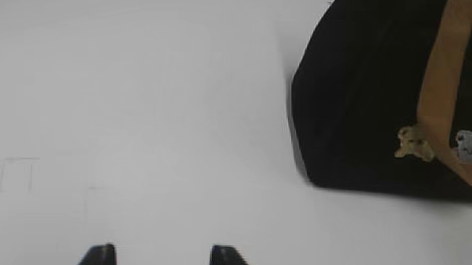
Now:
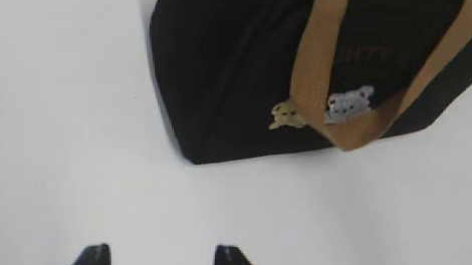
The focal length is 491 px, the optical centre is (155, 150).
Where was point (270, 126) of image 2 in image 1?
[396, 154]
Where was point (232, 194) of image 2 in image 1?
[353, 220]
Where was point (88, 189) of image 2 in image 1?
[220, 193]
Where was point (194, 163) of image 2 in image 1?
[317, 185]
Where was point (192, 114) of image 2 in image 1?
[323, 133]
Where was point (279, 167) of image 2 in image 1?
[403, 206]
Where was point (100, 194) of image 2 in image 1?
[230, 198]
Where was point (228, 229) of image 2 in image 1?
[347, 247]
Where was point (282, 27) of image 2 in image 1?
[414, 43]
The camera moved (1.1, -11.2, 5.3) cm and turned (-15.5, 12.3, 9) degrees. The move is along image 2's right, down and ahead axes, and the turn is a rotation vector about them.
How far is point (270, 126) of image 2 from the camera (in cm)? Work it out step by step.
Match in image 1: (396, 154)
Lens distortion: small
Corrected for the turn = (396, 154) rotated by (15.5, -12.3, -9) degrees = (271, -6)
Shift in y = -6 - 126 = -132 px
Pixels from centre = -6 - 150 = -156 px
Depth = (focal length · move down - pixels from centre · move ahead) / shift = (491 · (-11.2) - (-156) · 5.3) / (-132) = (-5499.2 - (-826.8)) / (-132) = -4672.4 / (-132) = 35.4 cm
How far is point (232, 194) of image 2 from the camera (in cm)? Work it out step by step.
Match in image 1: (353, 220)
Lens distortion: small
Corrected for the turn = (353, 220) rotated by (15.5, -12.3, -9) degrees = (237, 64)
Shift in y = 64 - 194 = -130 px
Pixels from centre = 64 - 150 = -86 px
Depth = (focal length · move down - pixels from centre · move ahead) / shift = (491 · (-11.2) - (-86) · 5.3) / (-130) = (-5499.2 - (-455.8)) / (-130) = -5043.4 / (-130) = 38.8 cm
